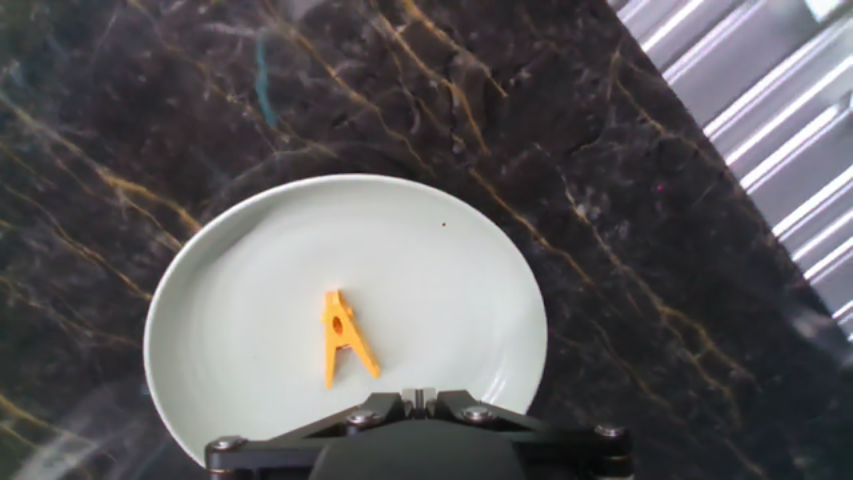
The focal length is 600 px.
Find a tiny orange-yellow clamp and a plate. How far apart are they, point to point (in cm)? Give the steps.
Tiny orange-yellow clamp: pixel (344, 335), depth ~ 31.4 cm
Plate: pixel (371, 235), depth ~ 30.3 cm
Gap in the image plane ~ 5.4 cm
Depth gap = 31.4 - 30.3 = 1.1 cm
Straight-line distance = sqrt(gap in the image plane**2 + depth gap**2) = sqrt(5.4**2 + 1.1**2) = 5.5 cm
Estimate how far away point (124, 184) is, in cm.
28.2
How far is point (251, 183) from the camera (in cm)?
28.9
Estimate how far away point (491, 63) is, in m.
0.28
